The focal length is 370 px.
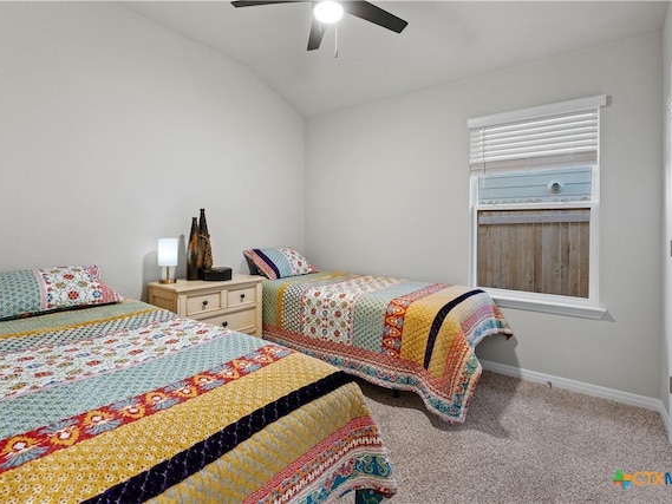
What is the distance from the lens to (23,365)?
1.31 m

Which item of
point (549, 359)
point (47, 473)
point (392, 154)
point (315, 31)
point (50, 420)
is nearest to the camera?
point (47, 473)

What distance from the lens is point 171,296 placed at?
2.63 m

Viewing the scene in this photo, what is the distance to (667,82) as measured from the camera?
2.26 meters

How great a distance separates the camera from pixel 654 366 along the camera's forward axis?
8.17 feet

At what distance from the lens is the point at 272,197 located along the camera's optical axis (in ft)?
13.0

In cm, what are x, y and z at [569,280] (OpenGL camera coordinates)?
(185, -22, -291)

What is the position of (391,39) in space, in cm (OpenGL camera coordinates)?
(45, 173, -298)

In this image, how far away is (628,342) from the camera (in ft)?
8.45

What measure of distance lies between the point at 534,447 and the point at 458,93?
109 inches

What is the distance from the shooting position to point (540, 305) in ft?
9.47

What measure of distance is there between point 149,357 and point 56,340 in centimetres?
52

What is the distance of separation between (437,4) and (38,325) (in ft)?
10.2

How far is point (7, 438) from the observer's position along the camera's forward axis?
865mm

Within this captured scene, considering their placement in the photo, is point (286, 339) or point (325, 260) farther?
point (325, 260)

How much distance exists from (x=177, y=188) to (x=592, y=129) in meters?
3.25

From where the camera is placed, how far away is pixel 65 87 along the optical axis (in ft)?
7.97

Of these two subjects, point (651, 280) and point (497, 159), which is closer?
point (651, 280)

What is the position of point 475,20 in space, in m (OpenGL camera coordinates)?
(1.00, 1.66, -2.64)

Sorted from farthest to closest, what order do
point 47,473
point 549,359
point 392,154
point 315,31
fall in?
point 392,154 > point 549,359 > point 315,31 > point 47,473

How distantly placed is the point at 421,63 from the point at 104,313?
3.01 m

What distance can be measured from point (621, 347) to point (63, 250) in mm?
3908

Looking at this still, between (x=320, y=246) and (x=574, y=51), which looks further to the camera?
(x=320, y=246)
